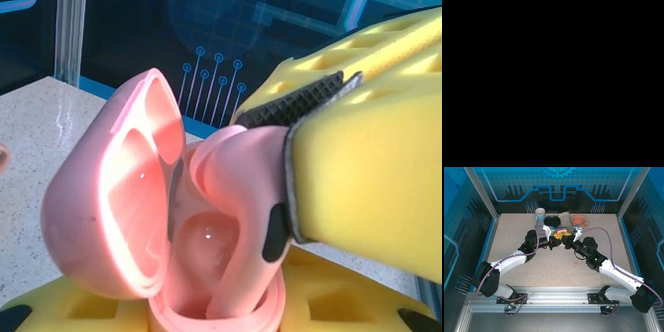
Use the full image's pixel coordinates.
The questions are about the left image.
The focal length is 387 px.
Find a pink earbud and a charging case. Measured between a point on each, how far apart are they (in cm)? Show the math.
Pink earbud: pixel (237, 185), depth ≈ 5.4 cm
Charging case: pixel (129, 204), depth ≈ 6.2 cm
Offset in the image plane ≈ 1.7 cm
Depth offset = 6.2 - 5.4 = 0.8 cm
Straight-line distance = √(offset in the image plane² + depth offset²) = √(1.7² + 0.8²) = 1.9 cm
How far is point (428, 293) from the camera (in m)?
0.490
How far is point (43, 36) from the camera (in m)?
0.724
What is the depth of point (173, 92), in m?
0.756
